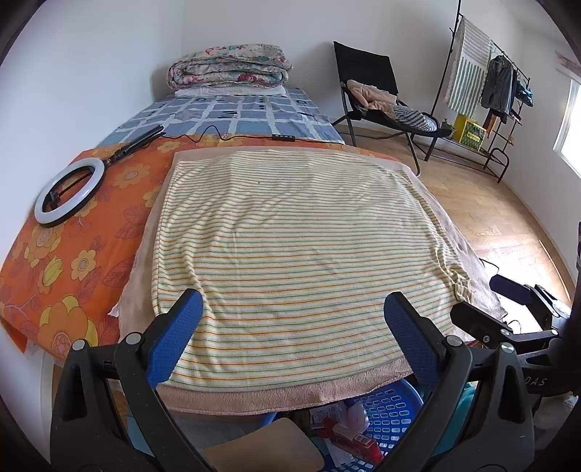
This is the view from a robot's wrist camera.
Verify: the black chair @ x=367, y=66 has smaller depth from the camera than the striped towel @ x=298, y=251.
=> no
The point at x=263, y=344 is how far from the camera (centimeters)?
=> 22.7cm
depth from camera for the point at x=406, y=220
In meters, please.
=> 0.423m
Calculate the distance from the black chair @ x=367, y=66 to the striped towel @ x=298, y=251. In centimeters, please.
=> 176.7cm
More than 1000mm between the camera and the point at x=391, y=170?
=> no
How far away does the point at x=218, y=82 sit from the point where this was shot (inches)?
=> 41.8in
